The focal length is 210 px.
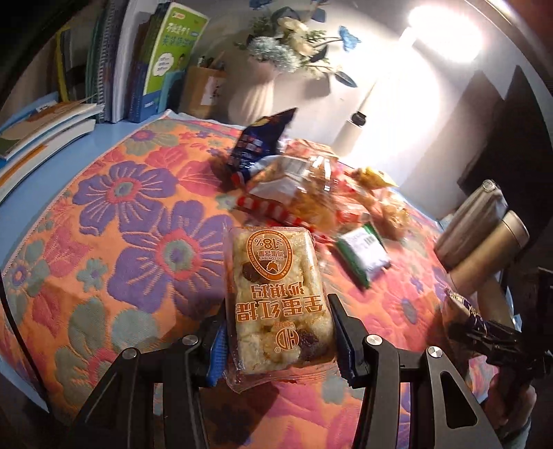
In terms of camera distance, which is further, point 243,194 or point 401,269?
point 401,269

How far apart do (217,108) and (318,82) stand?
25.0 centimetres

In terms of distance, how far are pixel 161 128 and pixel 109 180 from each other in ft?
0.542

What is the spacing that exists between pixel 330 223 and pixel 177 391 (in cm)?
19.1

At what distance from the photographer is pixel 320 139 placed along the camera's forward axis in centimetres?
50.3

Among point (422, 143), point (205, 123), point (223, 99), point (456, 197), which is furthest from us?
point (456, 197)

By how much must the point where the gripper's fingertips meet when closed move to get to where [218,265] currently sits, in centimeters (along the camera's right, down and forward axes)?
(-4.6, -1.7, 3.1)

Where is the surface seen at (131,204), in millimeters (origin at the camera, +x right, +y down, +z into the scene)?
(-135, -35, 161)

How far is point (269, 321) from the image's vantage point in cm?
8.8

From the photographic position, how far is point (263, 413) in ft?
0.323

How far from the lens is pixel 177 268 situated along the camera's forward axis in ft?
0.474

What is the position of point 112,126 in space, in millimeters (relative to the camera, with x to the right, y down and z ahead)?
(-318, -226, 269)

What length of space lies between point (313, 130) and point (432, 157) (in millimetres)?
379

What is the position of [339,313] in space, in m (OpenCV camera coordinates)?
(0.030, 0.034, 0.095)

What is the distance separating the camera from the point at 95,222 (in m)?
0.132

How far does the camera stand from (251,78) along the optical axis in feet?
1.114

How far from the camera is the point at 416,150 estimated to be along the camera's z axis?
1.574 feet

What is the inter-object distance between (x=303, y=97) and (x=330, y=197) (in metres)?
0.379

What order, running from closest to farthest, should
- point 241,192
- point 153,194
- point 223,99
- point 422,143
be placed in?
point 153,194 → point 241,192 → point 223,99 → point 422,143

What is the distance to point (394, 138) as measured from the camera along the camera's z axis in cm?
47.2

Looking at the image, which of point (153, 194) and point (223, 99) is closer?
point (153, 194)

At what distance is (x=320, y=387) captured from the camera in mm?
122

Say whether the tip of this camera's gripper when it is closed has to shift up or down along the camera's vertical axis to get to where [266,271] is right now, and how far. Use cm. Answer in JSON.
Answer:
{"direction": "up", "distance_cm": 2.1}

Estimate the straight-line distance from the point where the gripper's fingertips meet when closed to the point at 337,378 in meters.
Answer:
0.080

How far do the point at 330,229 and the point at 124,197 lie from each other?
20.7 centimetres

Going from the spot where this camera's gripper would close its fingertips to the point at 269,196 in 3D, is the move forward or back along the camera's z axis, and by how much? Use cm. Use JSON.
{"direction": "forward", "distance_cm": 6.7}
